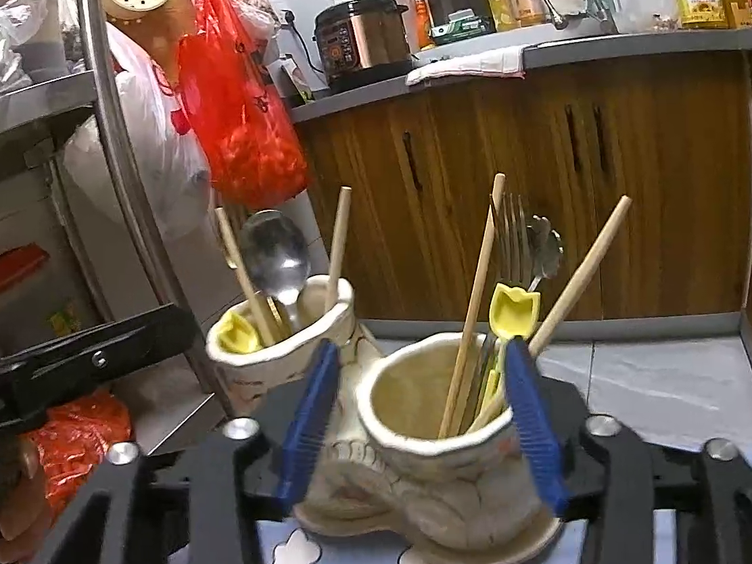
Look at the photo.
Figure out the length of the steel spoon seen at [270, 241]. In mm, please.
About 58 mm.

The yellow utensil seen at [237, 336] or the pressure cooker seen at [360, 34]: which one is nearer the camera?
Looks like the yellow utensil.

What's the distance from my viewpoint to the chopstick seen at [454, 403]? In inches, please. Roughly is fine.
It's roughly 8 in from the lens.

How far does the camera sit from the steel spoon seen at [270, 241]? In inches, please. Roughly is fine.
It's 9 in away.

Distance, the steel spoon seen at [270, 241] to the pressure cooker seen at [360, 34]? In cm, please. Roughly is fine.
The distance is about 102 cm.

